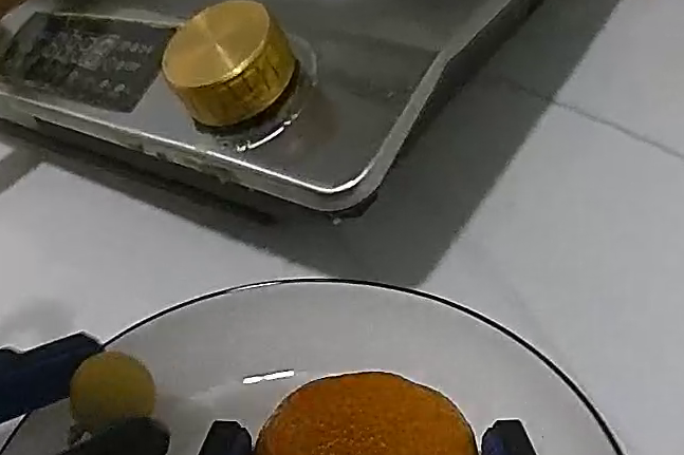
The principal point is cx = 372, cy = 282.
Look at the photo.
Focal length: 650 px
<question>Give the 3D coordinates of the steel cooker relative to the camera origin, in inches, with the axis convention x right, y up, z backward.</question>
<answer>(0.1, 2.2, -7.6)</answer>
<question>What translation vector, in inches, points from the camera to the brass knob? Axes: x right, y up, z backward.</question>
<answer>(-1.5, 2.2, -7.0)</answer>
